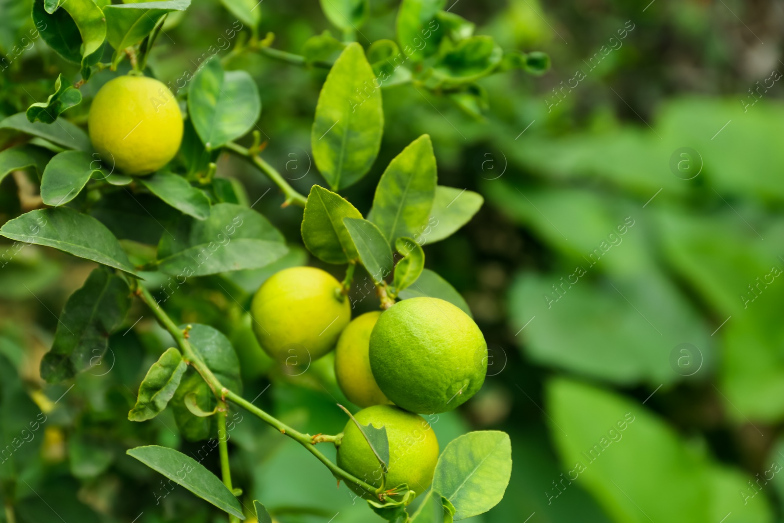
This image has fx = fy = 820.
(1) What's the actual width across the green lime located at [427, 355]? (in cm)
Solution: 4.4 cm
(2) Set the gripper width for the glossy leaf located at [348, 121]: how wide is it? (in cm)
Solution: 2.9 cm
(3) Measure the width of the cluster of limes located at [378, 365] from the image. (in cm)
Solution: 7.9 cm
